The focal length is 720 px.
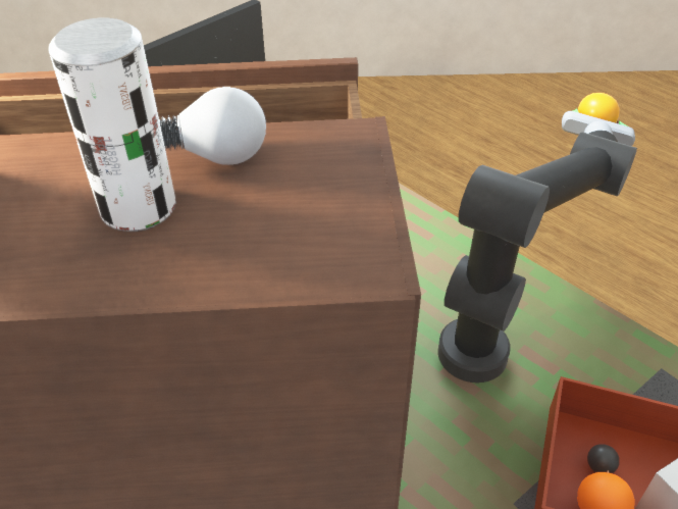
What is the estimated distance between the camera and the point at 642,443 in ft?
3.281

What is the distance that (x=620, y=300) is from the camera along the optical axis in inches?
90.11

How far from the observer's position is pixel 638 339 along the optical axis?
3.724 ft

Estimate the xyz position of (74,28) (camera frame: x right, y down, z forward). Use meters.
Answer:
(-0.157, -0.134, 0.426)

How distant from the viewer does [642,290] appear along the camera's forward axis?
232.0 cm

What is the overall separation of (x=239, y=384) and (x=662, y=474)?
0.601 metres

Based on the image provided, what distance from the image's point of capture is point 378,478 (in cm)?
60.2

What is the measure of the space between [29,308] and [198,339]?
0.347ft

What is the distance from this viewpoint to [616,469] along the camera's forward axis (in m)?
0.949

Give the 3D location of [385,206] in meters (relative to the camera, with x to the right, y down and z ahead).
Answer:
(0.033, -0.034, 0.513)

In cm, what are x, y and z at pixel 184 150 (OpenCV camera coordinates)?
(-12.1, -8.1, 56.3)

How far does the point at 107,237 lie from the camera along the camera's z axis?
492 mm

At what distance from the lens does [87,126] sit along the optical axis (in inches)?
17.05

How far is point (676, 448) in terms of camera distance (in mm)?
994

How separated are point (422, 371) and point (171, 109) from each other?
0.586 metres

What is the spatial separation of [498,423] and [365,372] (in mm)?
588
